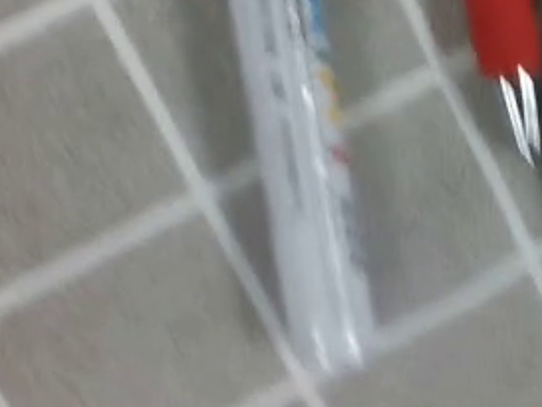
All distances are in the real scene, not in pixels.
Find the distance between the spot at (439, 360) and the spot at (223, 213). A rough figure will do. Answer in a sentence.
The spot at (439, 360) and the spot at (223, 213) are 48 mm apart.
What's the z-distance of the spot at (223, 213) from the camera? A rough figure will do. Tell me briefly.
The spot at (223, 213) is at a depth of 214 mm.
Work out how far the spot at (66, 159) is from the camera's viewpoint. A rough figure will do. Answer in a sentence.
The estimated depth of the spot at (66, 159) from the camera is 211 mm.
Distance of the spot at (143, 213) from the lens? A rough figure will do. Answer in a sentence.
The spot at (143, 213) appears at a camera distance of 213 mm.
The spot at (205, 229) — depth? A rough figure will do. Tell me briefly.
The depth of the spot at (205, 229) is 215 mm.
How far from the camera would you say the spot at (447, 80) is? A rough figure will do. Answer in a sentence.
In this image, the depth of the spot at (447, 80) is roughly 212 mm.
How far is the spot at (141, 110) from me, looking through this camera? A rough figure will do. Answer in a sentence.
The spot at (141, 110) lies at roughly 210 mm from the camera.
